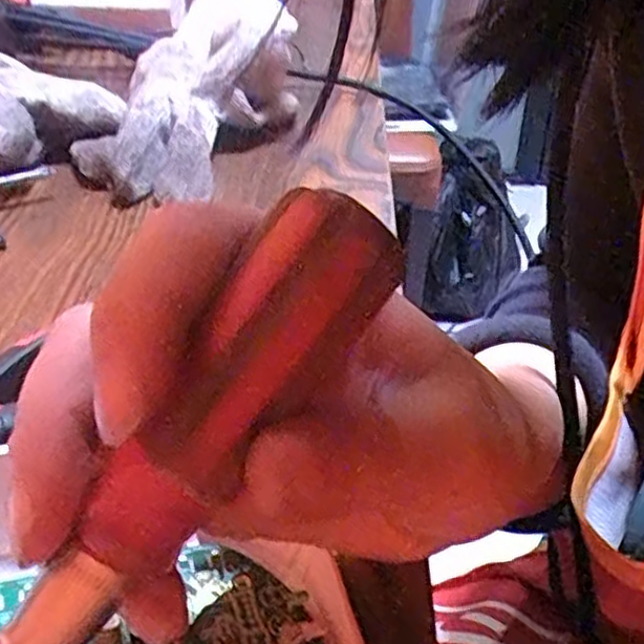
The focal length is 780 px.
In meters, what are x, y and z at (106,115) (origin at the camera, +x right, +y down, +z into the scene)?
(-0.111, -0.106, 0.403)

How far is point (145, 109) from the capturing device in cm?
38.5

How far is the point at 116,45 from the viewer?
631 mm

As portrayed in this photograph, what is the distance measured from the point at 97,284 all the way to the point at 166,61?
0.164 meters

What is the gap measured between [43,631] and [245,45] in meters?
0.360

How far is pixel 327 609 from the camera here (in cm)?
17.5

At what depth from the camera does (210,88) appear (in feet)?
1.340

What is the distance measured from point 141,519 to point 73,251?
247 mm

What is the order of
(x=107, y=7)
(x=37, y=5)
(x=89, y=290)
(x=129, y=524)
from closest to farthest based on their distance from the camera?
(x=129, y=524) → (x=89, y=290) → (x=37, y=5) → (x=107, y=7)

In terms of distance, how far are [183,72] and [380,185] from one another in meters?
0.126

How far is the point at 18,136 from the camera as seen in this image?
1.225 ft

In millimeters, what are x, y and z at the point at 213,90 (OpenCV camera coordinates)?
(-56, -120, 408)

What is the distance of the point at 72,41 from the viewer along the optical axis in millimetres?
571

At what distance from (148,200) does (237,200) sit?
0.043 m

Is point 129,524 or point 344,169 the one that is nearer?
point 129,524

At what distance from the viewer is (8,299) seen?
1.006 ft

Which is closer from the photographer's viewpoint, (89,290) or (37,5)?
(89,290)

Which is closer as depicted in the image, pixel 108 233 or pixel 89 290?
pixel 89 290

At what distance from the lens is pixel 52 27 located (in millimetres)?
551

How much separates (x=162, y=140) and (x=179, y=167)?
19 mm

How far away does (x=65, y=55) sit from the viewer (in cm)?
55.6

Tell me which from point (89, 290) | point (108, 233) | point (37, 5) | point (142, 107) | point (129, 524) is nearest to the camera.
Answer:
point (129, 524)

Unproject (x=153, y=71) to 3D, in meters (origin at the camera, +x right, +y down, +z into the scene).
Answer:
(-0.088, -0.130, 0.410)
